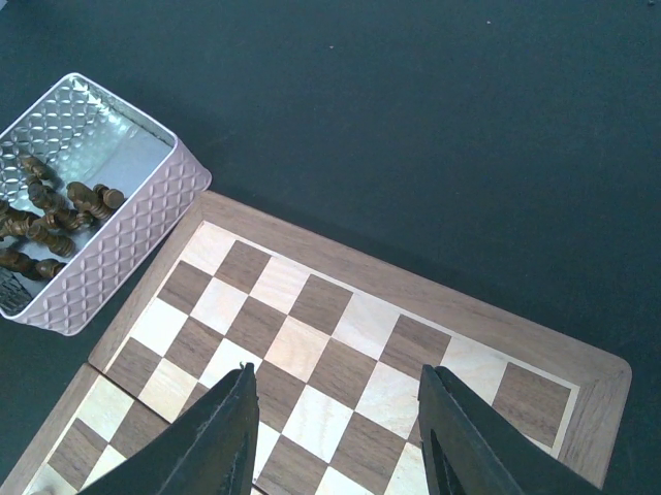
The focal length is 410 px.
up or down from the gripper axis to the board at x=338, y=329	down
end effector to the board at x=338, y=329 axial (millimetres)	121
